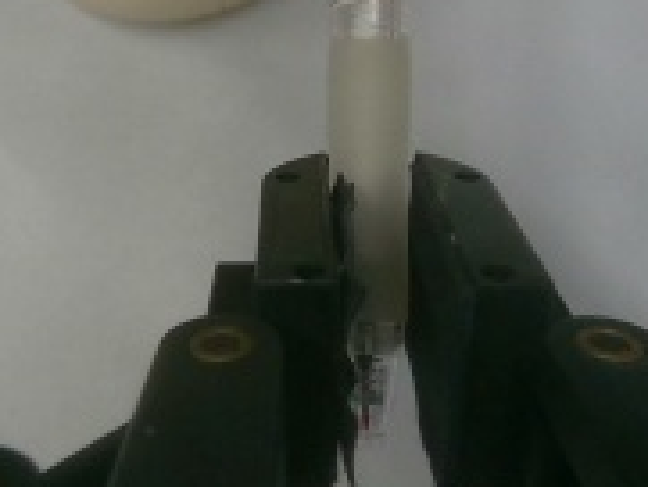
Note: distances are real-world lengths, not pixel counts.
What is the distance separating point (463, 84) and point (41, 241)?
0.406 ft

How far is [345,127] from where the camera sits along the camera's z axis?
9.4cm

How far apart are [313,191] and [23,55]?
152mm

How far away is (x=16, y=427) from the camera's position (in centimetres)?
19.3

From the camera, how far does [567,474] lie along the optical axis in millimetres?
73

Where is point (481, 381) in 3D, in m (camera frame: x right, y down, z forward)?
(0.016, 0.014, 0.079)

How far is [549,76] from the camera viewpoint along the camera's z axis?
0.220 metres

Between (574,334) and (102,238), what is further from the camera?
(102,238)

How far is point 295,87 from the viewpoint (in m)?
0.217

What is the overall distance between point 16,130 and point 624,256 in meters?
0.168

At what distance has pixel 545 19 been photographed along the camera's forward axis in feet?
0.736

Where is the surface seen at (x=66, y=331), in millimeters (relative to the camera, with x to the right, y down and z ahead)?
(-66, 22, 199)

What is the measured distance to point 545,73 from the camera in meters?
0.220

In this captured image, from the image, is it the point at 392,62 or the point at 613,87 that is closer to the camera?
the point at 392,62

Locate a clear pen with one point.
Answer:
[366, 5]

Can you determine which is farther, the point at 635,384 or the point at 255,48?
the point at 255,48

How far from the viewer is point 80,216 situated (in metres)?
0.206

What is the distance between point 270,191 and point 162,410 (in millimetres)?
42
